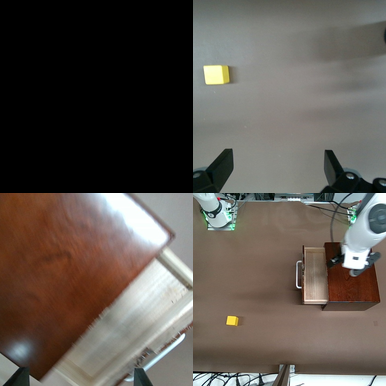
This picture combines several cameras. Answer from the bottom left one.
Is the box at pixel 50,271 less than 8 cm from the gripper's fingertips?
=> no
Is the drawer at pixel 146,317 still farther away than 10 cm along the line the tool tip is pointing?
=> yes
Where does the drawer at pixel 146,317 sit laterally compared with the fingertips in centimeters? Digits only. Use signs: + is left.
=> -12.1
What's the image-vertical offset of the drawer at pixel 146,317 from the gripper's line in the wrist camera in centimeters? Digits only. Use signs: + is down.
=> -1.8
